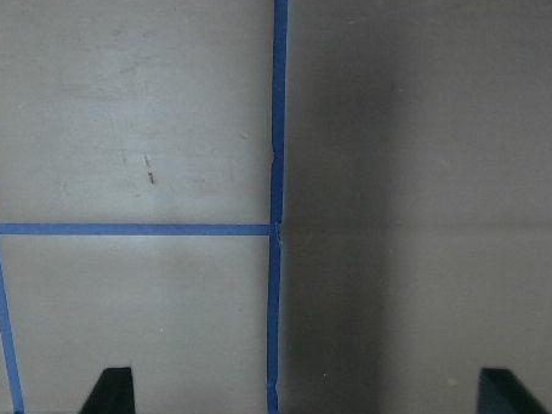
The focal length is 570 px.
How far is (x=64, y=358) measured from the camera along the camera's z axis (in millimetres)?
523

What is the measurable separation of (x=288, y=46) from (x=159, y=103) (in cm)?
10.9

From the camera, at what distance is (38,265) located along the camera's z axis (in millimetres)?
489

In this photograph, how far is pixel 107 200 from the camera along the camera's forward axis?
469mm

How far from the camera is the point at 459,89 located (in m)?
0.446

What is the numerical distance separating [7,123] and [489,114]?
0.382 meters

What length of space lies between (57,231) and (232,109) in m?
0.183

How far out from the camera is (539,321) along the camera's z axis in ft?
1.707

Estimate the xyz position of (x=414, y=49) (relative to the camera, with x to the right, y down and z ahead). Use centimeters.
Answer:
(10.5, -12.0, 43.4)

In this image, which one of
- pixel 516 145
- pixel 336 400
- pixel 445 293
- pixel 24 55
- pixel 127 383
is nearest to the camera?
pixel 127 383

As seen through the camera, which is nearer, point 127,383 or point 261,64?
point 127,383

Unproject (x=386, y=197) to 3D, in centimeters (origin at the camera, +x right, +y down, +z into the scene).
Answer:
(9.1, -0.8, 47.5)

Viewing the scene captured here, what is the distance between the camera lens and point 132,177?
1.517ft

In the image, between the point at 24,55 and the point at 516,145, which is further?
the point at 516,145

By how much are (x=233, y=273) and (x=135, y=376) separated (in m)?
0.144

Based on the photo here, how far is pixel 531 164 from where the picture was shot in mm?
468

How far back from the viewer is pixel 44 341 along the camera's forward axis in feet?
1.694

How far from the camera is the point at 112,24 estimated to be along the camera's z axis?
419 mm

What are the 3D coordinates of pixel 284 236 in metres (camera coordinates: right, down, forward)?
(0.007, 0.025, 0.485)

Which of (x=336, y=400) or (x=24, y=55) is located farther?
(x=336, y=400)

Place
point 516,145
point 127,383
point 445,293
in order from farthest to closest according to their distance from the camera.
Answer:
point 445,293 > point 516,145 > point 127,383

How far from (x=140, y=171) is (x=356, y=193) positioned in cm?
17.9

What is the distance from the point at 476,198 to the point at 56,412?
0.436 m
